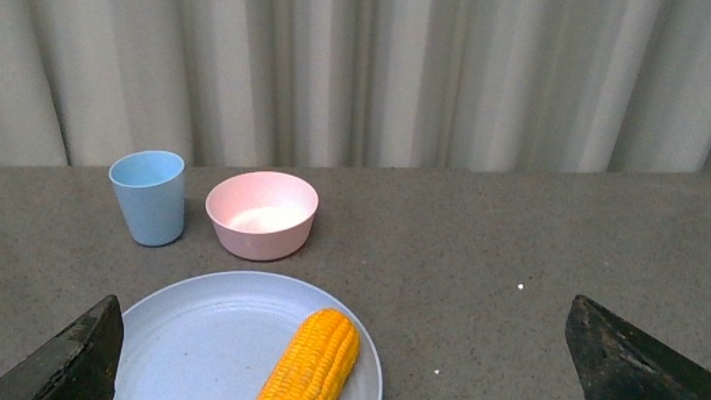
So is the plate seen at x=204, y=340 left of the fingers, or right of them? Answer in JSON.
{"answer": "left"}

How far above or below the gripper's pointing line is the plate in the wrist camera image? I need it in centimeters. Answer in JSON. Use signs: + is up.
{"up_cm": -27}

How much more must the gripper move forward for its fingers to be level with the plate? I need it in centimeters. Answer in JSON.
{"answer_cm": 26}

